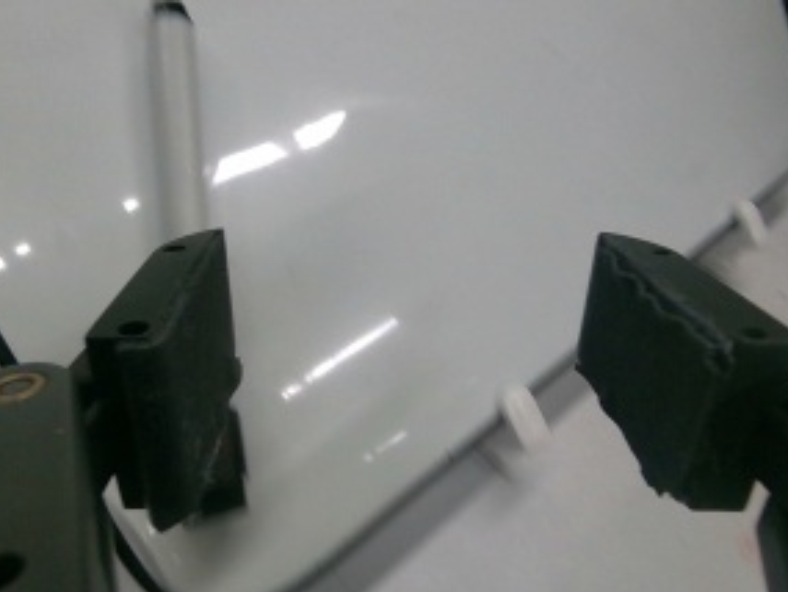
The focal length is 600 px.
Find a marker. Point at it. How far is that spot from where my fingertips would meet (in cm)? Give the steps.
Where the fingertips would meet: at (400, 306), depth ≈ 10.8 cm
Marker: at (178, 125), depth ≈ 14.6 cm
Ahead = object depth − fingertip depth = 14.6 − 10.8 = 3.8 cm
Right of the fingertips ≈ -5.2 cm
Down from the fingertips ≈ -4.6 cm
Straight-line distance = √(ahead² + right² + down²) = √(3.8² + (-5.2)² + (-4.6)²) = 7.9 cm
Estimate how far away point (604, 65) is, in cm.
23.5
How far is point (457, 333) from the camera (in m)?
0.187
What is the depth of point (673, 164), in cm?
25.4
